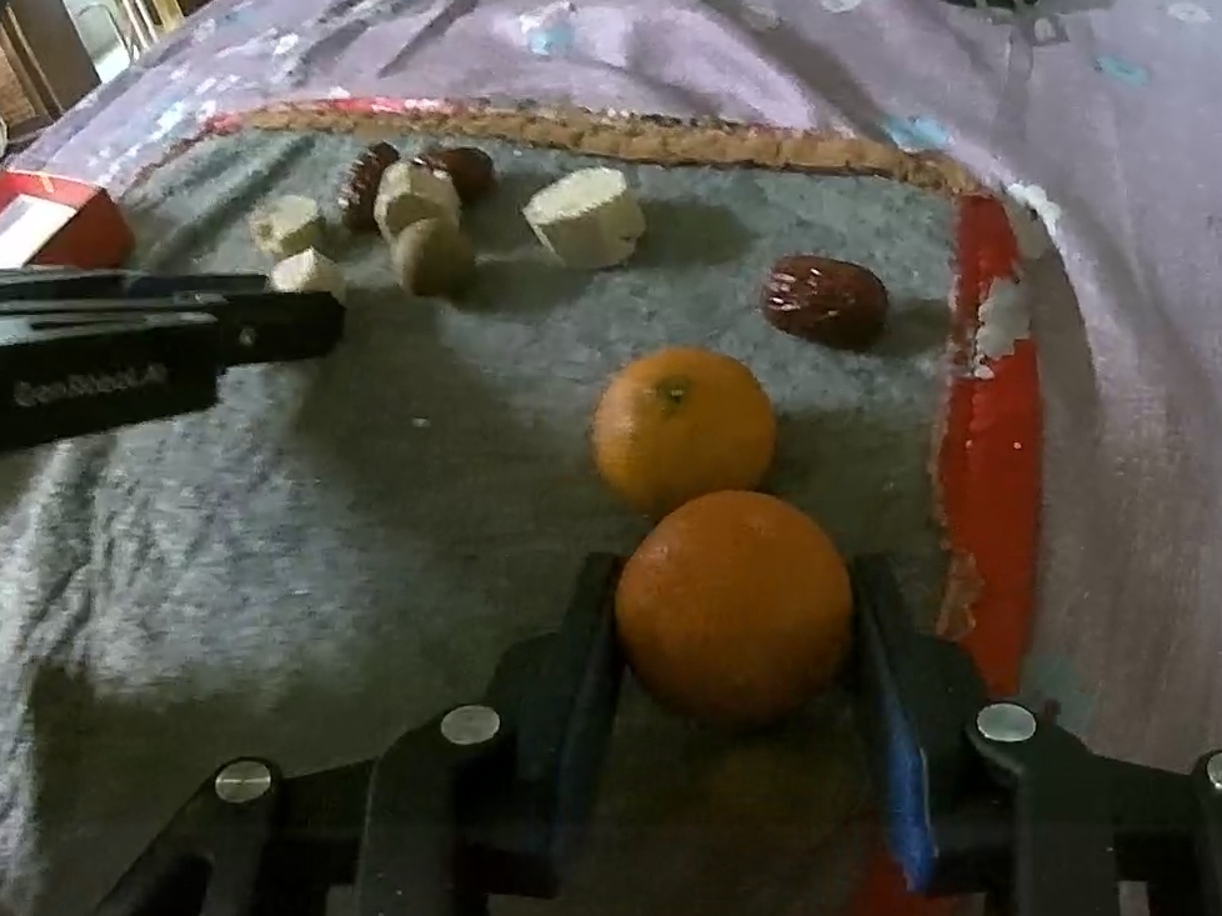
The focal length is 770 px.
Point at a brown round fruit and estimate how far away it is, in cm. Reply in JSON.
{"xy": [474, 174], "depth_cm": 22.4}
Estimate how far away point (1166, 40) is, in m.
0.264
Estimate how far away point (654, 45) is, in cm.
27.5
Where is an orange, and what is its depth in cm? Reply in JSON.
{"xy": [737, 591], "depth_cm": 9.8}
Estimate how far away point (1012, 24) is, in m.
0.281
